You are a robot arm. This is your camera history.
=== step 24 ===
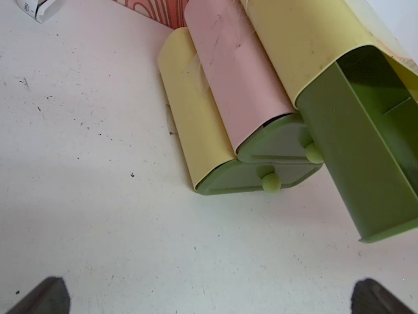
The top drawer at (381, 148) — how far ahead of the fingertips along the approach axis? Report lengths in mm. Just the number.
93

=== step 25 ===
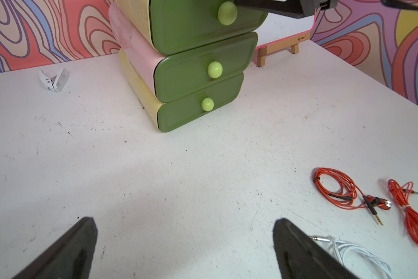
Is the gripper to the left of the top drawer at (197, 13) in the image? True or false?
True.

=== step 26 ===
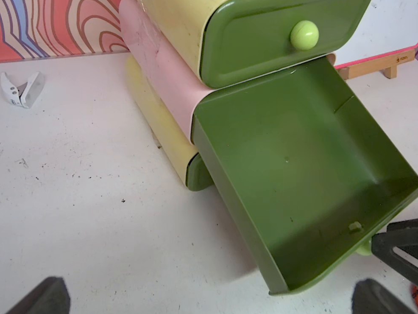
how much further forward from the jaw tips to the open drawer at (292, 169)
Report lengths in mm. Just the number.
202

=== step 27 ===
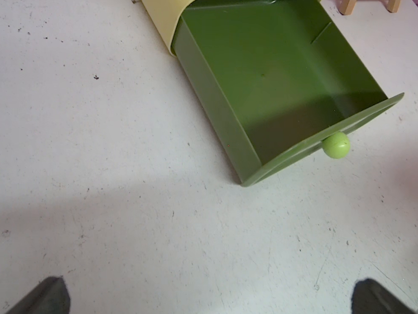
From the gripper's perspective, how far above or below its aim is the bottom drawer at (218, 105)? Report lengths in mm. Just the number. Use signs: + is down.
-4

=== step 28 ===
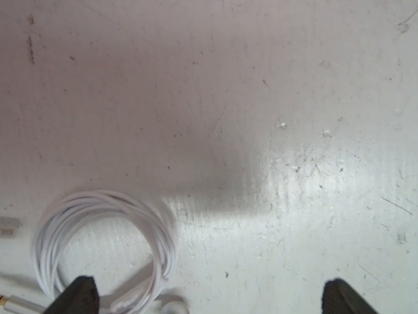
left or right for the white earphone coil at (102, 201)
left

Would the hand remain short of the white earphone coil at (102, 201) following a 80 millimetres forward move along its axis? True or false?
False.

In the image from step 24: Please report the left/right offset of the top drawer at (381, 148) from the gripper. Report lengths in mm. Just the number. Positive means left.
-103

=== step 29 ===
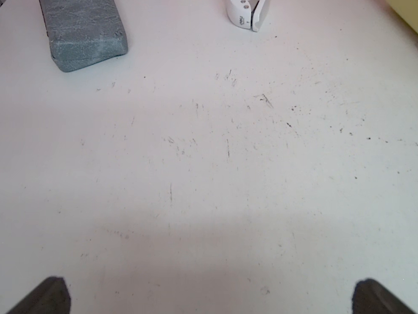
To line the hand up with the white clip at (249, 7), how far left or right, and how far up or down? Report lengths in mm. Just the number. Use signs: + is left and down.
(-33, -64)

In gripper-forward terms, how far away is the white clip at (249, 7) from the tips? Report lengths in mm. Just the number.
249

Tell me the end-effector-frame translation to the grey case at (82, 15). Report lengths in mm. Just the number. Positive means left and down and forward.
(+129, -59, +231)

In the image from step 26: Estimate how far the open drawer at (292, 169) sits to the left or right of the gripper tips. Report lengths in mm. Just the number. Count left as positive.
-84

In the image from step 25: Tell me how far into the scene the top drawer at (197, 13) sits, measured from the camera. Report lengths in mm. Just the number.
206

